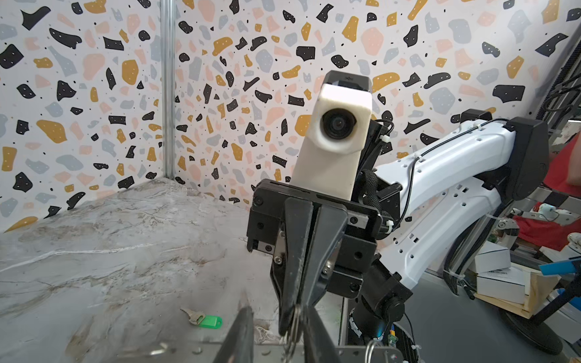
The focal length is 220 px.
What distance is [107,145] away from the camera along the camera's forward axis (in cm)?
63.3

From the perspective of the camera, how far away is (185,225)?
0.60 meters

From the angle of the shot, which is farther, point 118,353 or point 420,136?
point 420,136

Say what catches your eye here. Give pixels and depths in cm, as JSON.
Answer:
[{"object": "green key", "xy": [210, 322], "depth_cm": 38.5}]

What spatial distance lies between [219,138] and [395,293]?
26.63 inches

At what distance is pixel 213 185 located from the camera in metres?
0.85

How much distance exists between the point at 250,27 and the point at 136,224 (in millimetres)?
606

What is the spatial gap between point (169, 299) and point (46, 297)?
197 mm

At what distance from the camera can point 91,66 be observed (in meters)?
0.55

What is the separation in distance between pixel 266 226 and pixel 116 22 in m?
0.72

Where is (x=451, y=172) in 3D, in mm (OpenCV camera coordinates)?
(221, -10, 320)

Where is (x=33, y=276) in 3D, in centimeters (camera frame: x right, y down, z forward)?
(-46.9, 16.2, 37.6)

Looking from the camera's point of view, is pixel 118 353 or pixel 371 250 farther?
pixel 118 353

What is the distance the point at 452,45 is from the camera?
1.852ft

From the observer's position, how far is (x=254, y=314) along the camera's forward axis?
42.3 cm

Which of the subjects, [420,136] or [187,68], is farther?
[187,68]

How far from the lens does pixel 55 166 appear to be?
525 mm

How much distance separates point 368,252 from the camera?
0.582 feet
